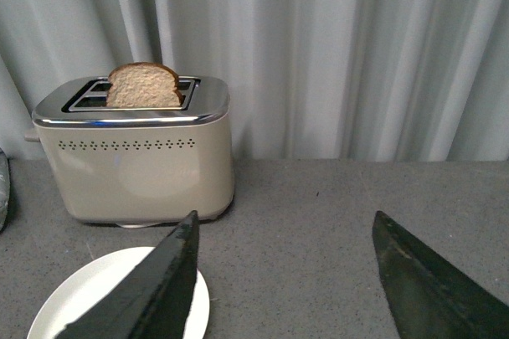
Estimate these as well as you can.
**Question:** To grab the plate near column 89, row 285, do I steer left or right? Use a full sentence.
**Answer:** Aligning the TCP with the plate near column 89, row 285 requires a shift to the left.

**Question:** up or down in the cam view to aim at the plate near column 89, row 285
Use a full sentence.
**Answer:** The gripper, to aim squarely at the plate near column 89, row 285, must move in the image down.

**Question:** Does the toaster near column 136, row 149 lie left or right of the jaws? Use a full sentence.
**Answer:** To line up with the toaster near column 136, row 149, the gripper must shift left.

**Question:** What is the depth gap between the gripper fingertips and the bread near column 145, row 86, along the approach direction only? Use a full sentence.
**Answer:** The fingertips would draw level with the bread near column 145, row 86 after a forward move of 342 mm.

**Question:** how far ahead along the gripper direction is the plate near column 89, row 285
Use a full sentence.
**Answer:** Counting only the direction the gripper points, the plate near column 89, row 285 is ahead of the jaw tips by 189 mm.

**Question:** I need to center on the bread near column 145, row 86. Shift left or right? Use a full sentence.
**Answer:** To line up with the bread near column 145, row 86, the gripper must shift left.

**Question:** Is the toaster near column 136, row 149 beyond where the jaws end up after a 660 mm advance along their pointing direction?
**Answer:** No

